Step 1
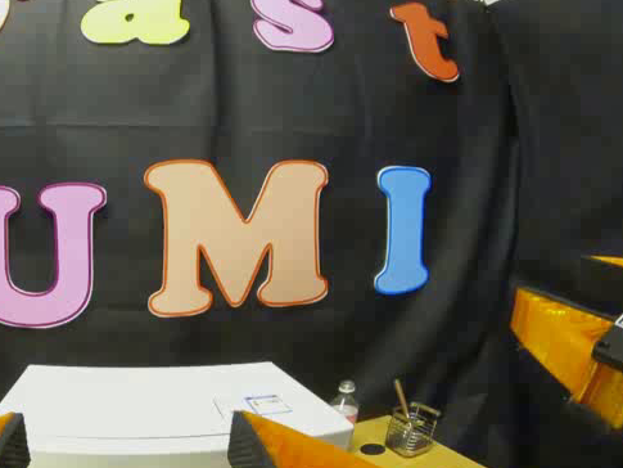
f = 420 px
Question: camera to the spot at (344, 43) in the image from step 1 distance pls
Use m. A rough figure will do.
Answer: 0.88 meters

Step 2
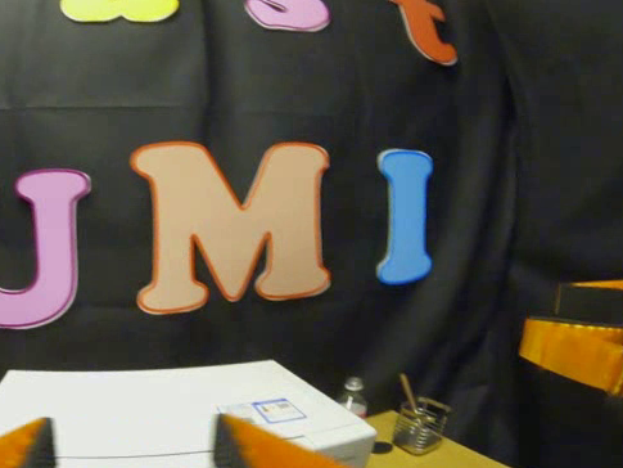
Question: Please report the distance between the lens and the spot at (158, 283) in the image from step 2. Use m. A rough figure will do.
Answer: 0.62 meters

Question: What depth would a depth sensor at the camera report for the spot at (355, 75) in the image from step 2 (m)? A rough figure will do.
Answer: 0.82 meters

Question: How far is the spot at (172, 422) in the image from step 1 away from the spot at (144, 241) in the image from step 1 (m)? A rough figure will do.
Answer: 0.39 meters

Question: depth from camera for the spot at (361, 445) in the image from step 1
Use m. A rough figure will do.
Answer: 0.76 meters

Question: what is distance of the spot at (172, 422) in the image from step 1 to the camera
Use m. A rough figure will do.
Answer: 0.39 meters

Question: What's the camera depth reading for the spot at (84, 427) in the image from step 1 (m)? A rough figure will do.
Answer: 0.33 meters

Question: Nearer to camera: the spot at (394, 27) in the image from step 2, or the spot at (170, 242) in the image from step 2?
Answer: the spot at (170, 242) in the image from step 2

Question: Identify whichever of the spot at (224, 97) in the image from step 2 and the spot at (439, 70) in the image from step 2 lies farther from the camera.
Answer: the spot at (439, 70) in the image from step 2

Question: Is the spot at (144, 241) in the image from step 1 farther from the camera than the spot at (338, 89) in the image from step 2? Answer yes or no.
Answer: no

